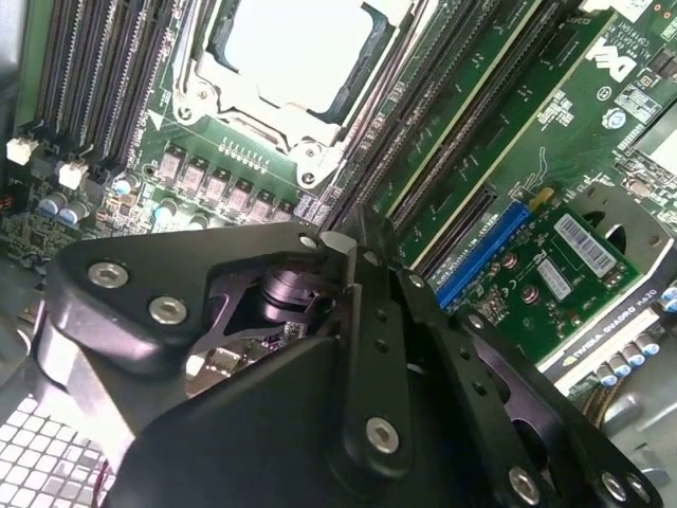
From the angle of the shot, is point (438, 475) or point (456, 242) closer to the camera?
point (438, 475)

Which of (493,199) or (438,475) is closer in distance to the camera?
(438,475)

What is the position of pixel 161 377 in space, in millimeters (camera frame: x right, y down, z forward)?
(-30, 21, 70)

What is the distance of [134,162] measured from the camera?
0.180 metres

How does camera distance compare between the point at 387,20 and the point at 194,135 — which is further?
the point at 194,135

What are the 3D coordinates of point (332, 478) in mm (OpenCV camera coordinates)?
(-1, 33, 60)

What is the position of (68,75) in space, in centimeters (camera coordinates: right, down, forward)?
(-10.4, -6.8, 16.0)

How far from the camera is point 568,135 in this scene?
0.168 metres

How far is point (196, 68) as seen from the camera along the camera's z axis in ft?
0.503

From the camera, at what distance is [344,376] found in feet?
0.240

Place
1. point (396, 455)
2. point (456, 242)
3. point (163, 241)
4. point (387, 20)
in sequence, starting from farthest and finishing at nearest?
1. point (456, 242)
2. point (387, 20)
3. point (163, 241)
4. point (396, 455)

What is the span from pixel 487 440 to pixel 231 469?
4.3cm

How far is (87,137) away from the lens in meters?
0.171

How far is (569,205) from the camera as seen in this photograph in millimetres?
160

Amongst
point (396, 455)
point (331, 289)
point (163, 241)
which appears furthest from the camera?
point (331, 289)

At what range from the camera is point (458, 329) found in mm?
117

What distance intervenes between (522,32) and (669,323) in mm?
162

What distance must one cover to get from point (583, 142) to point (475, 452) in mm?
147

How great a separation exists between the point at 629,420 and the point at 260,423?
24.1 centimetres

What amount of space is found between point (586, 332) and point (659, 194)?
9.2cm

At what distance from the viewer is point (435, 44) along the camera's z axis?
0.151 meters

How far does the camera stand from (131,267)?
0.077 metres

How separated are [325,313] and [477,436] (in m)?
0.054
